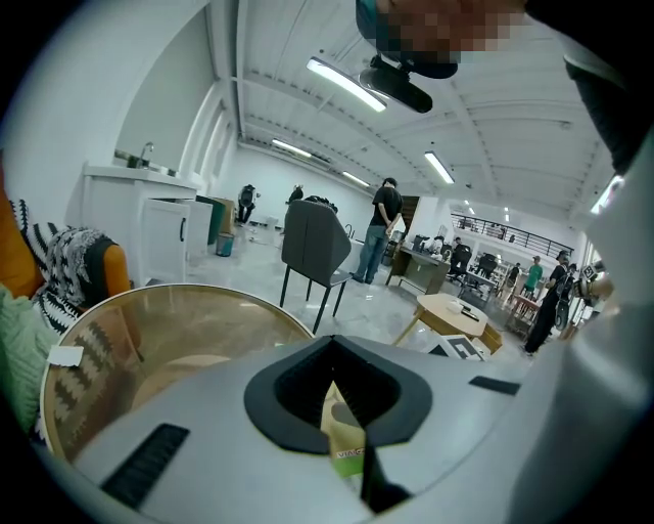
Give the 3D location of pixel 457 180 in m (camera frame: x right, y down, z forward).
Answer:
(3.269, -2.049, 3.070)

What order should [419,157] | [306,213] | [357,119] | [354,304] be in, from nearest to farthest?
[306,213] < [354,304] < [357,119] < [419,157]

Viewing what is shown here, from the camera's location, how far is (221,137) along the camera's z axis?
7.949ft

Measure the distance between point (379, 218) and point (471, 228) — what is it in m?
4.77

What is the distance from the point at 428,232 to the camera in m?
4.50

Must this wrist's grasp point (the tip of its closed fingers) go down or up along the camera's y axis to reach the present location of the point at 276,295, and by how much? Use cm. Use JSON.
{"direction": "down", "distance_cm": 27.0}

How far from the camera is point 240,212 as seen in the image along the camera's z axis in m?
3.89

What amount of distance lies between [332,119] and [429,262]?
335.1cm

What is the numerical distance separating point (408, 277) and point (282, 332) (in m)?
2.80

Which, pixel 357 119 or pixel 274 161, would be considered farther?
pixel 274 161

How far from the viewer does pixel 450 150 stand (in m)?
2.19

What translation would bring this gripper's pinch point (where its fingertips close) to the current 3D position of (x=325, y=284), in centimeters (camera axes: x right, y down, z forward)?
(-3.9, 8.2, 73.2)

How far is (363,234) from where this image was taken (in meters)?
5.58

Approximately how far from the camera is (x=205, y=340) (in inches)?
13.51

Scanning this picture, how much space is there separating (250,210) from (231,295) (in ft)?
14.36

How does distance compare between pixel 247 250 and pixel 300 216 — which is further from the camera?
pixel 247 250

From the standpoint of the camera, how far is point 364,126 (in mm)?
2529

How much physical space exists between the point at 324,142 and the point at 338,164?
97.6 cm

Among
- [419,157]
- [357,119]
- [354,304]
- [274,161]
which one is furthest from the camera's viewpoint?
[274,161]

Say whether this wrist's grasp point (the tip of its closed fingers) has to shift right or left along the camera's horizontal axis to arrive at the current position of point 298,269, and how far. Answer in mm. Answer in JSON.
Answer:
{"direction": "left", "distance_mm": 204}

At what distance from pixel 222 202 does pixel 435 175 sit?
518.2cm

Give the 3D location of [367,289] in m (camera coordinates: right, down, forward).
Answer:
(0.538, 0.440, 2.232)

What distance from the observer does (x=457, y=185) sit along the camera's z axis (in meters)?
3.32

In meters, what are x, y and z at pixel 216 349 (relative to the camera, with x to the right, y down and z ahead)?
(-0.336, 0.263, 0.350)

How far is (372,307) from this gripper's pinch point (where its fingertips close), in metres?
1.71

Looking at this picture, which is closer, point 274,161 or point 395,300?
point 395,300

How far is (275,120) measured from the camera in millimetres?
2910
